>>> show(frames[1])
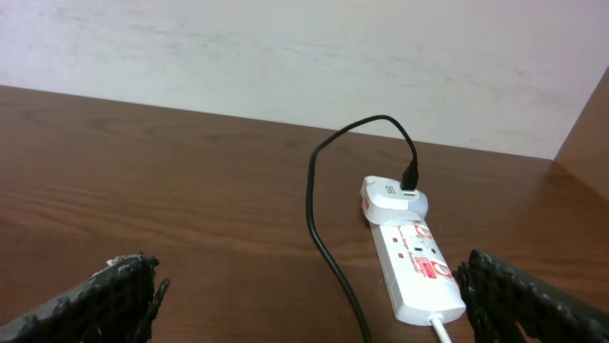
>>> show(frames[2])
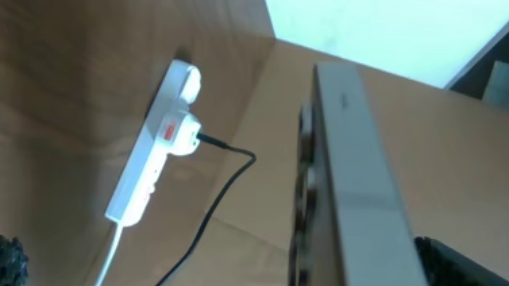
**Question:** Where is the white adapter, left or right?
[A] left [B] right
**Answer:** [A]

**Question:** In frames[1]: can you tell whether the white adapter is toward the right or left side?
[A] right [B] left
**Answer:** [A]

